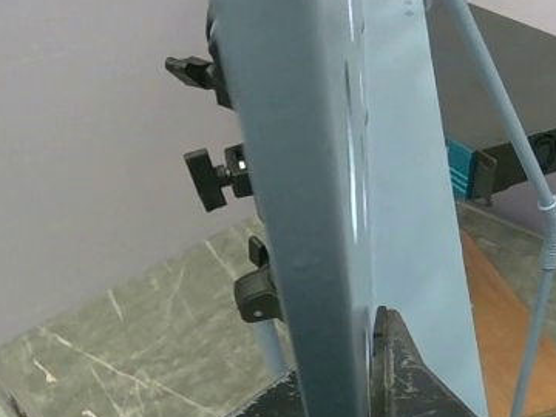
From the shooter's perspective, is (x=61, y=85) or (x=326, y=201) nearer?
(x=326, y=201)

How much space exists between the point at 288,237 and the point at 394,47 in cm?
29.3

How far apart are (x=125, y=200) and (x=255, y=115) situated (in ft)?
2.718

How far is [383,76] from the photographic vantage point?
1.061 feet

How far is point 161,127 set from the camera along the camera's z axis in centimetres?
86.4

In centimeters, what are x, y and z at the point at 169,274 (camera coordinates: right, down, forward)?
(-13.7, 8.7, 90.9)

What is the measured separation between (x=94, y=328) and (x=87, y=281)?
0.223ft

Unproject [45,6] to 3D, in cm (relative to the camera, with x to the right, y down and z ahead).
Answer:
(-22.6, -20.0, 72.8)

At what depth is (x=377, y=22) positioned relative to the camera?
351 millimetres

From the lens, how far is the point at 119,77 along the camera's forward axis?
0.806 metres

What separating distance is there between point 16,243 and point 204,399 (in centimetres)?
27.2

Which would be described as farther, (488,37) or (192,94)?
(192,94)

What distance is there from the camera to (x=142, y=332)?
2.663ft

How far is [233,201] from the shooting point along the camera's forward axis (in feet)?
3.253

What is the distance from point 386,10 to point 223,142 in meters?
0.593

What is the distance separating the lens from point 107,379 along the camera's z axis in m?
0.750

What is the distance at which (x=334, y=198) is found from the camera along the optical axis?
0.202ft

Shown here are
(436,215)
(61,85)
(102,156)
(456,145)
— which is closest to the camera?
(436,215)

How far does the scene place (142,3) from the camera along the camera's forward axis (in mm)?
793

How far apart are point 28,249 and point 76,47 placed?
23.0 centimetres

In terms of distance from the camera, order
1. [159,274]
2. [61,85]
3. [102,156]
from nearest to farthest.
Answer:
[61,85]
[102,156]
[159,274]

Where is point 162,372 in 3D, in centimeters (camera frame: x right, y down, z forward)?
(-12.2, 18.0, 75.2)

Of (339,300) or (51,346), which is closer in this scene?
(339,300)
